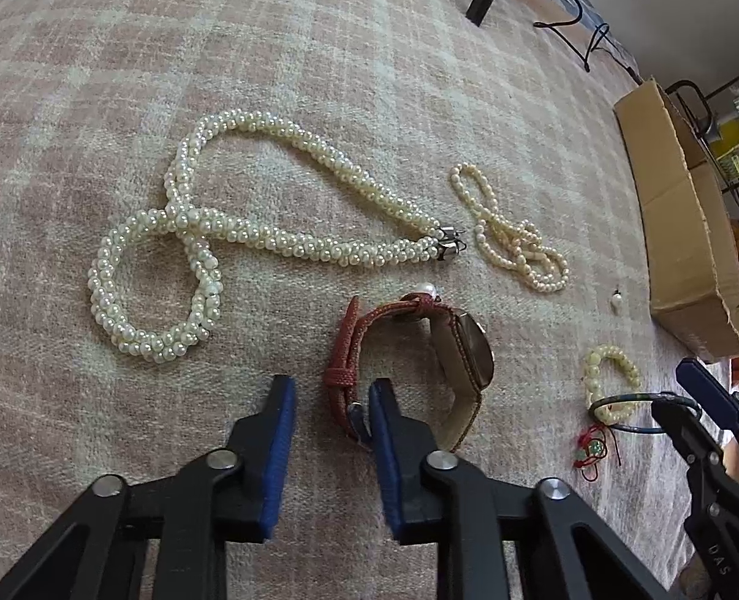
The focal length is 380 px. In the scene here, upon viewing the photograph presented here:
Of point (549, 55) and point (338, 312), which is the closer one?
point (338, 312)

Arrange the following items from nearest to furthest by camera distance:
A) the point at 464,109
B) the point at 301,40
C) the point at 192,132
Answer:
the point at 192,132 < the point at 301,40 < the point at 464,109

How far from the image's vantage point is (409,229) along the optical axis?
0.15 metres

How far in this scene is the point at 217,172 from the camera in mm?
126

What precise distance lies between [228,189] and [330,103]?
0.214 feet

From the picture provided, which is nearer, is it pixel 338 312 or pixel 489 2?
pixel 338 312

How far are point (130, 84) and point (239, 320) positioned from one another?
0.368ft

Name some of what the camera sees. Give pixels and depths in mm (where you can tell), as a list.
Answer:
- thick pearl necklace (230,237)
- thin pearl strand (511,243)
- red-strapped watch (413,366): 142 mm

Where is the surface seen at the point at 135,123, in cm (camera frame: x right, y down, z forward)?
(-8.9, -6.9, 11.4)

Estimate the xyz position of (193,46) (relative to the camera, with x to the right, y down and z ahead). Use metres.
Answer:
(-0.078, -0.118, 0.131)

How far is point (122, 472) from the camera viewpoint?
91mm

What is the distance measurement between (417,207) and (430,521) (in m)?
0.12

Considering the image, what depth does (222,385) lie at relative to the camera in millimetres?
112

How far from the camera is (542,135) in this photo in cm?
22.1

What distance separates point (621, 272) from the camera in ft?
0.74

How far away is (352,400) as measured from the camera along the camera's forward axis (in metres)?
0.12

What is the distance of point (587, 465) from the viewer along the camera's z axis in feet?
0.57

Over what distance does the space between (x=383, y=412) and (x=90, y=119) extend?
15.2 cm
